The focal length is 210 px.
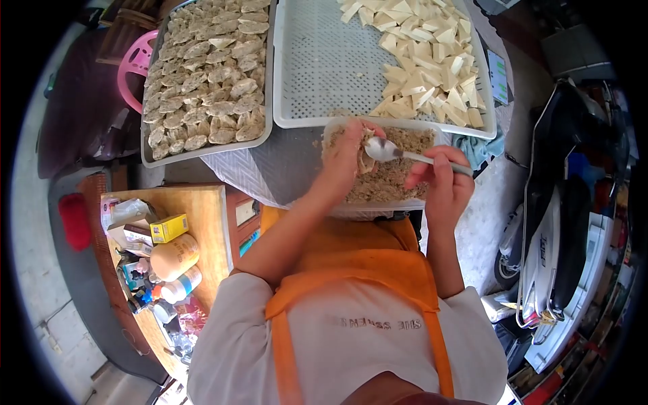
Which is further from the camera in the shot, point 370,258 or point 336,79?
point 336,79

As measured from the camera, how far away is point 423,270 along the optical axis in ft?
0.88

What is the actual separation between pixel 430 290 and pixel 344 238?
19.2 centimetres

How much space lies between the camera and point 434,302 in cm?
22.1

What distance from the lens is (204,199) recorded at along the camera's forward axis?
0.54 metres

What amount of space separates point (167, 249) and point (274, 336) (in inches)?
17.49

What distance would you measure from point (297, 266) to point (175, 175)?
1252mm

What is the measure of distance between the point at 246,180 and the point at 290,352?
324 mm

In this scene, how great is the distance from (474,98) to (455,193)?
28.9cm

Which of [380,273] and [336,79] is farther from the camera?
[336,79]

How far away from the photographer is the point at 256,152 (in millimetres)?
375

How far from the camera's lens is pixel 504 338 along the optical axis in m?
0.84

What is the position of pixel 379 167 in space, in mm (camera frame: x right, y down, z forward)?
(93, -82, 359)

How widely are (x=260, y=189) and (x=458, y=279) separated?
41.4 centimetres

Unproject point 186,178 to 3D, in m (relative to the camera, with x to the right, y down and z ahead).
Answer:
(-0.866, -0.213, 1.044)

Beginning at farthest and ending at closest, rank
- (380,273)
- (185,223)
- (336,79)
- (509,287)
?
1. (509,287)
2. (185,223)
3. (336,79)
4. (380,273)

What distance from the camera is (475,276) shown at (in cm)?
120.9

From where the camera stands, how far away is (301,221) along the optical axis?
0.910 ft

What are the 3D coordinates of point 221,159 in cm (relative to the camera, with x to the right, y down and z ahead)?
(-21.8, -11.0, 37.5)

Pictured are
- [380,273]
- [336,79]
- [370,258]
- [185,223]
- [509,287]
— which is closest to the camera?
[380,273]

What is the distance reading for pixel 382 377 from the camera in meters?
0.13

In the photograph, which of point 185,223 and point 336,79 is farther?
point 185,223

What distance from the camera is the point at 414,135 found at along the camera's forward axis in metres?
0.34
